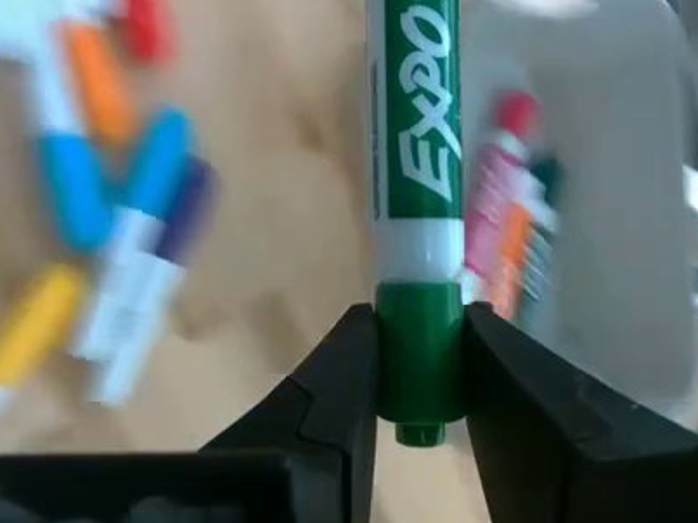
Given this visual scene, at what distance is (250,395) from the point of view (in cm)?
23.7

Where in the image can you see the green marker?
(414,156)

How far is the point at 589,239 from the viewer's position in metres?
0.313

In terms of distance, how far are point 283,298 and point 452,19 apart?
0.162 m

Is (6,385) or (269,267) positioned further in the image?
(269,267)

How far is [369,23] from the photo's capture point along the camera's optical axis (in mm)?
99

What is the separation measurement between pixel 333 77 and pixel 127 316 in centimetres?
13.2

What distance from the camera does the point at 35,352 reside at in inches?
7.19

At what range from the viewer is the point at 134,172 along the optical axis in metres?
0.199

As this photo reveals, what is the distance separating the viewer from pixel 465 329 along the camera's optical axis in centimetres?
10.1

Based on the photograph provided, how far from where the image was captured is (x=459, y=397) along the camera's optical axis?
0.098 meters

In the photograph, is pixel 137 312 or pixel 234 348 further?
pixel 234 348

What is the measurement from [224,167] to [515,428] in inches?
6.79

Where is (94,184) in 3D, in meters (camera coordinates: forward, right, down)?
(0.190, -0.084, -0.026)

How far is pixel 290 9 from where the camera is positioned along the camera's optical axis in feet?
0.778

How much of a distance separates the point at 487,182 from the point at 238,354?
0.462ft

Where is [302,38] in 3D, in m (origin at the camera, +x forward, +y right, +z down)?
(0.241, -0.020, -0.095)

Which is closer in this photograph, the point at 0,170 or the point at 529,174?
the point at 0,170
